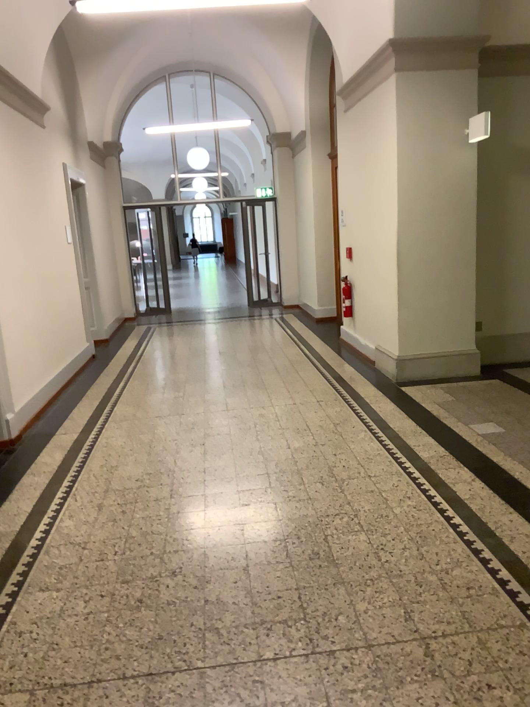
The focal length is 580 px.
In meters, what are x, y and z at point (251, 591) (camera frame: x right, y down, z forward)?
(-0.06, 1.03, 2.51)

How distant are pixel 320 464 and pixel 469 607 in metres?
1.58

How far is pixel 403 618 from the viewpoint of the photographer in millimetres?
2266

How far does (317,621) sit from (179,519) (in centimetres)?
112

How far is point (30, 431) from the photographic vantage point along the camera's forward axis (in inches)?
195

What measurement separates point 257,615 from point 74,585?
87 centimetres

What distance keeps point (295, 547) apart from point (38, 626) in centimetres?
117

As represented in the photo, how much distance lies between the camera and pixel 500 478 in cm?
342

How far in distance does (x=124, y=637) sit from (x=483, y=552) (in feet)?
5.24

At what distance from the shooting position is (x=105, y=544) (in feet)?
9.69

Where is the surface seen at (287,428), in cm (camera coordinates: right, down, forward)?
(16, 59, 449)

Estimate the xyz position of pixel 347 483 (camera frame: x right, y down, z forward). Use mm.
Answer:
(487, 786, 3484)

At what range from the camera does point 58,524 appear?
3199mm

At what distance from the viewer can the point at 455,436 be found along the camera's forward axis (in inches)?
162

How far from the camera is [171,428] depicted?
4.65 m

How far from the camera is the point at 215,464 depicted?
3898 millimetres

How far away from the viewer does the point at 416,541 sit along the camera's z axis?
2.80 meters
